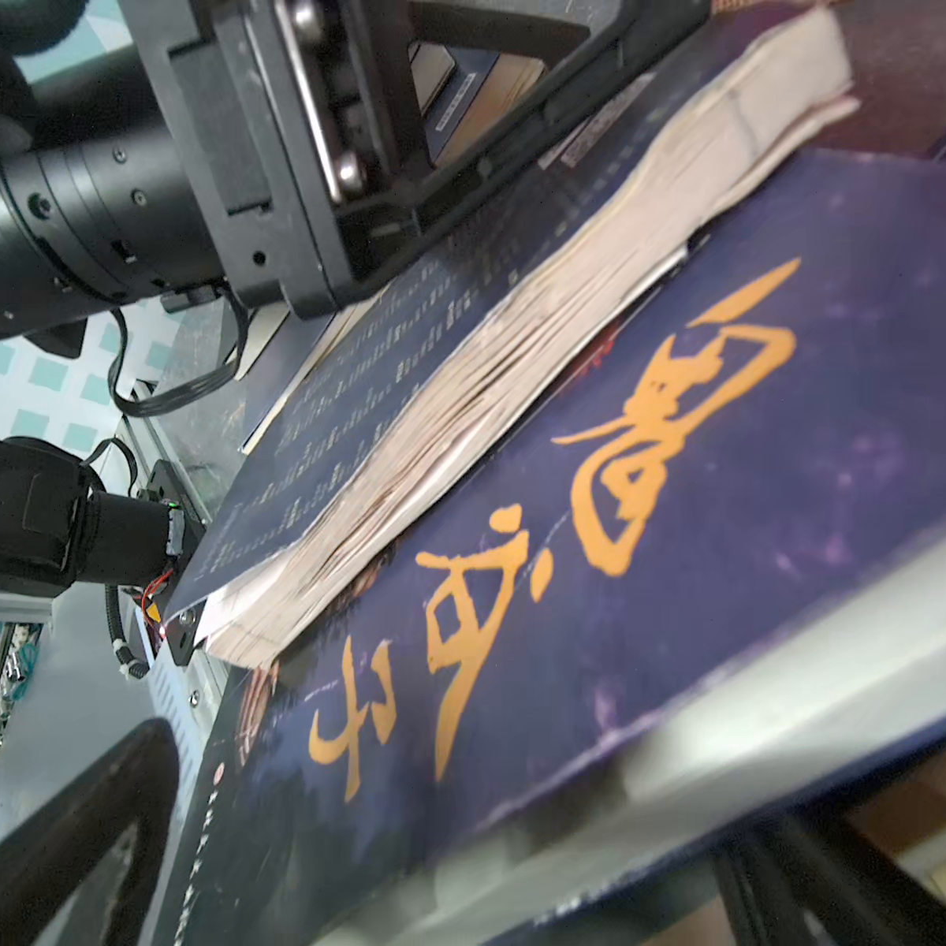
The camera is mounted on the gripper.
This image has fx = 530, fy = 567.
In this picture, how far from the camera is the dark blue book at (916, 323)? About 2.3 inches.
Give me the in-plane correction for aiming the gripper at the dark blue book at (916, 323). Approximately 2.1 inches right and 2.9 inches up.
